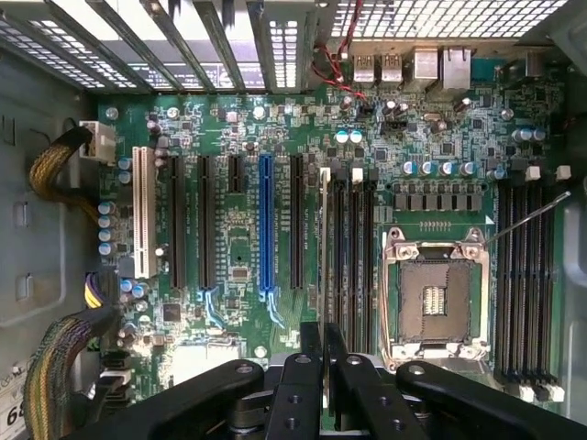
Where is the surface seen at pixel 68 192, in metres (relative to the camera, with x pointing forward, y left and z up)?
(0.223, 0.140, 0.019)

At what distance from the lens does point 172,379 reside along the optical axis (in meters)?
0.25

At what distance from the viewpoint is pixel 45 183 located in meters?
0.18

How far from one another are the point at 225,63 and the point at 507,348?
26.4 cm

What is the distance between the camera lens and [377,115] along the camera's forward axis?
245mm

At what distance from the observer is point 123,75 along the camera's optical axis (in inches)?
8.30

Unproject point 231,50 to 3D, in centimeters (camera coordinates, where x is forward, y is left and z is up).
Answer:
(18.2, 3.1, 8.8)

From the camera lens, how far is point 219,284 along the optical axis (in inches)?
9.87

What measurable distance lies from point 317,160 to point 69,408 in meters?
0.20

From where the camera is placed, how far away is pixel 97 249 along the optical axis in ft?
0.82

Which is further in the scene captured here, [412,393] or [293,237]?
[293,237]

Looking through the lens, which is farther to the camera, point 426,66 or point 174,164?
point 174,164

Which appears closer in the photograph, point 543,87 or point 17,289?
point 17,289

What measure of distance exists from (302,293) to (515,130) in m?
0.18

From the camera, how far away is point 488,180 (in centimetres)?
24.8

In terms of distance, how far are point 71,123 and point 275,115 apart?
13.1 centimetres

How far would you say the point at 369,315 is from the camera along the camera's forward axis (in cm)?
24.9

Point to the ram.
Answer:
(322, 248)

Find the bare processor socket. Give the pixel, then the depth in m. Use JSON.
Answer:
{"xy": [434, 298], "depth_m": 0.250}
